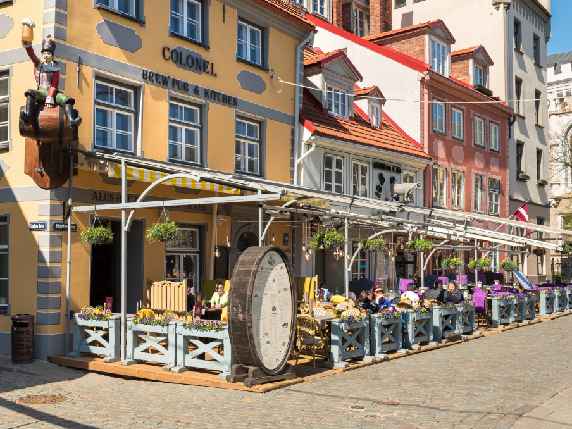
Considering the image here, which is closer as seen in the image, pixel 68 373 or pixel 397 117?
pixel 68 373

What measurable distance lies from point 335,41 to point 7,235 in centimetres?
1682

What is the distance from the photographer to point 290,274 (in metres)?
10.5

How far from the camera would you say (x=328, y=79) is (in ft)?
69.0

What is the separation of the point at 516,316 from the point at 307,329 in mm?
9817

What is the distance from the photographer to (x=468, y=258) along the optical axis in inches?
1139

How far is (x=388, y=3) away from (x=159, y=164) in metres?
23.4

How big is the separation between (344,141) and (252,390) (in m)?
12.0

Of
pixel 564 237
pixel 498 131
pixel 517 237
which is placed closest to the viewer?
pixel 517 237

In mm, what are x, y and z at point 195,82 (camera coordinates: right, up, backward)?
(-2053, 2982, -15107)

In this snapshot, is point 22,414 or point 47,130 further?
point 47,130

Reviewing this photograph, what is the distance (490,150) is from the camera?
3028 cm

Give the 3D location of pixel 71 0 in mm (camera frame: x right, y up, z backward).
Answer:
(-3994, 3982, -12433)

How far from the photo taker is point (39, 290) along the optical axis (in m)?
12.1

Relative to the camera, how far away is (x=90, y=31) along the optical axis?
41.9 ft

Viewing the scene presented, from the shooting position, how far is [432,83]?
2567 centimetres

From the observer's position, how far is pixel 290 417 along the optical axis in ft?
26.7

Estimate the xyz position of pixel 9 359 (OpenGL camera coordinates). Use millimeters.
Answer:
(-4996, -2627, -12044)

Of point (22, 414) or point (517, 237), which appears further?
point (517, 237)

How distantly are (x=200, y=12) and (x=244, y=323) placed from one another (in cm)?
878

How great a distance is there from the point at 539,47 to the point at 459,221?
14515mm

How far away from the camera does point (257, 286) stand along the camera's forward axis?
32.3 feet

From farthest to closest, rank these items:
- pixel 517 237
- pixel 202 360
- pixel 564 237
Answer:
pixel 564 237, pixel 517 237, pixel 202 360
